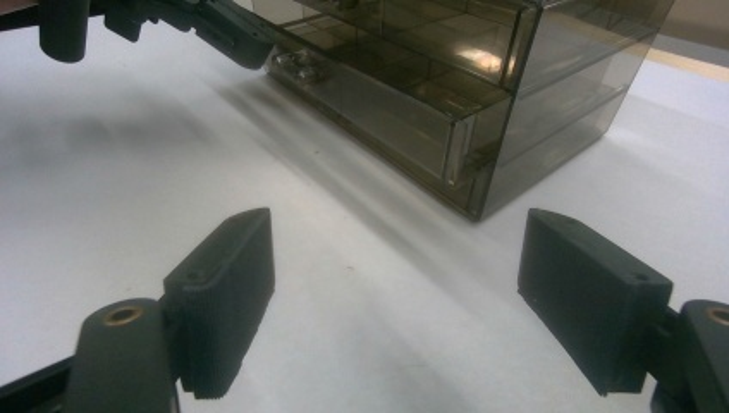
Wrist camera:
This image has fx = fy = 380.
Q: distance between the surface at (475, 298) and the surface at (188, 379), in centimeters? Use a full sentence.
The surface at (188, 379) lies at a distance from the surface at (475, 298) of about 12.5 cm.
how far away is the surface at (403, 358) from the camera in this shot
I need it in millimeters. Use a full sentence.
Relative to the camera, the surface at (403, 358) sits at a depth of 144 mm.
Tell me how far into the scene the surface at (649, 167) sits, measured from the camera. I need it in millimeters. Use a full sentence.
The range from the camera to the surface at (649, 167) is 224 mm.
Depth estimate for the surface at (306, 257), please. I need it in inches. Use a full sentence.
Relative to the camera, the surface at (306, 257) sits at a depth of 7.1 in.
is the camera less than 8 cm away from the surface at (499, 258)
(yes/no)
no
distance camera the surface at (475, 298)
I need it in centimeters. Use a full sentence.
The camera is separated from the surface at (475, 298) by 16.3 cm.
